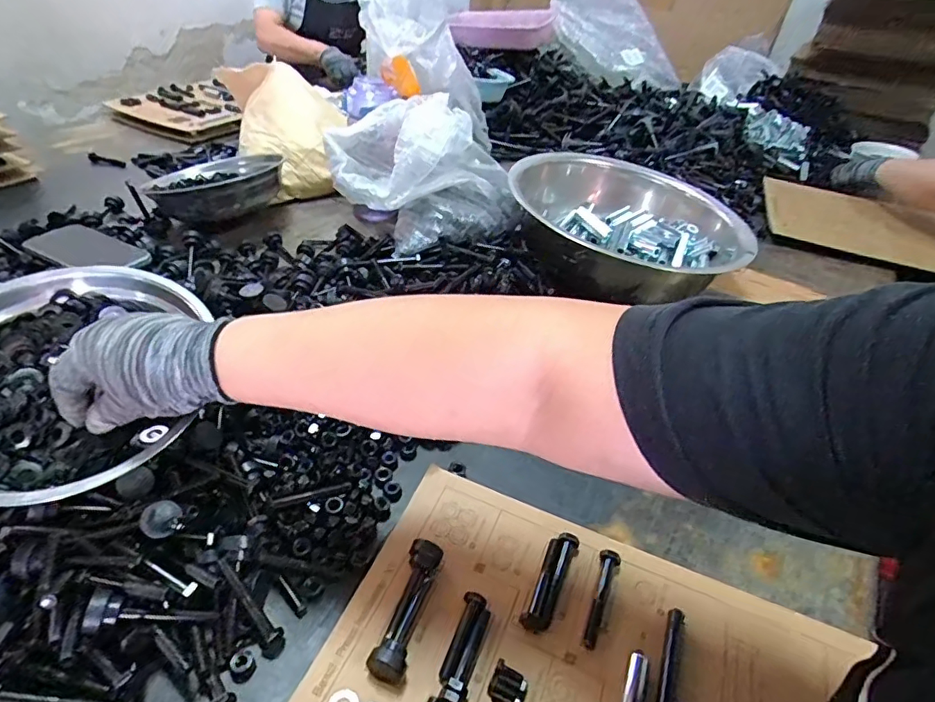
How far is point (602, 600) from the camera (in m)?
0.402
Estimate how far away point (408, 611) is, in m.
0.372
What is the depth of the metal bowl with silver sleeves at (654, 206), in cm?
76.6
